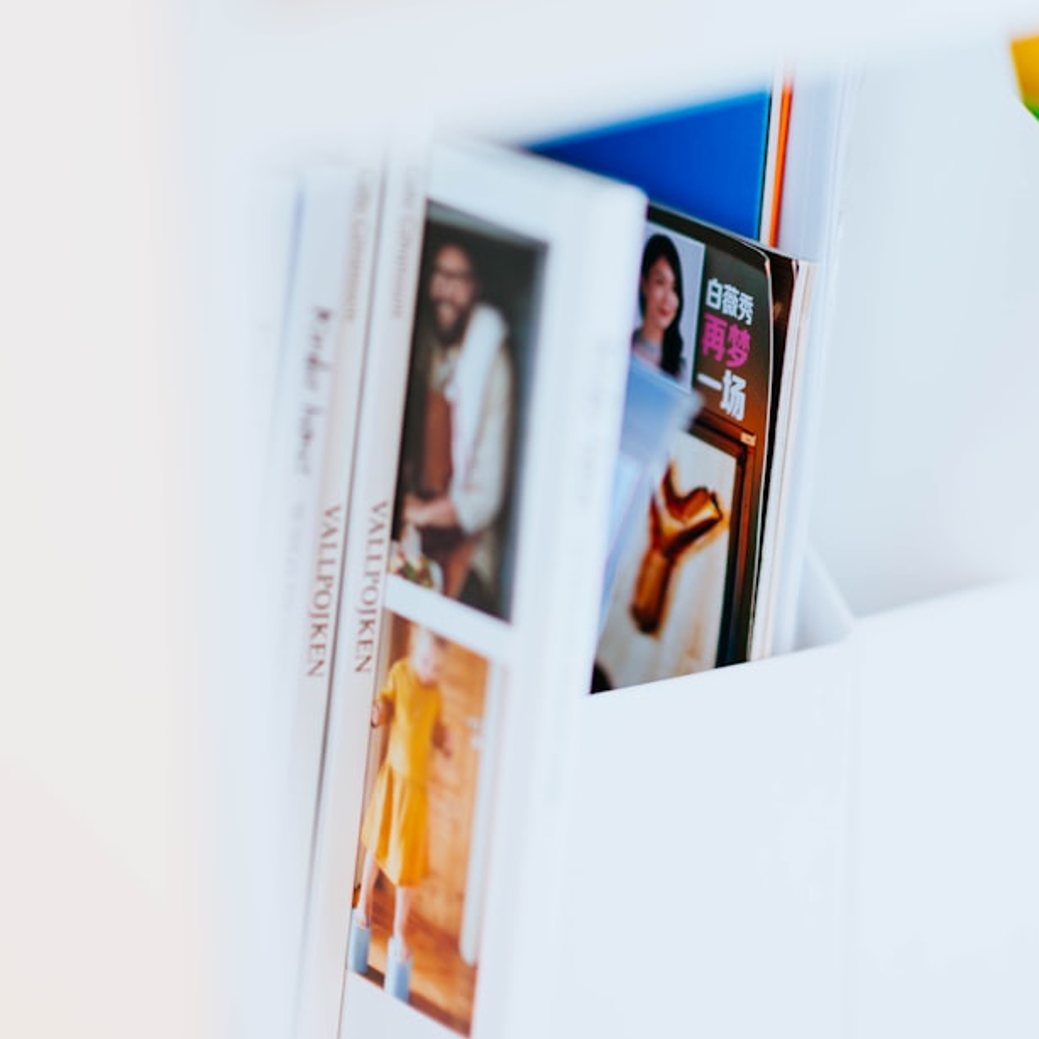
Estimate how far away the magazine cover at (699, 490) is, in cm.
128.3
